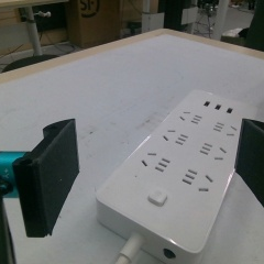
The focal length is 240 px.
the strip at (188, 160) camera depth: 21.5 centimeters.
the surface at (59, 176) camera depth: 8.7 centimeters.
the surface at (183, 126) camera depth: 25.5 centimeters.
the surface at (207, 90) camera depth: 38.8 centimeters.
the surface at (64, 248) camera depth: 18.0 centimeters.
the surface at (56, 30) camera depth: 254.3 centimeters.
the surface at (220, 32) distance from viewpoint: 216.1 centimeters.
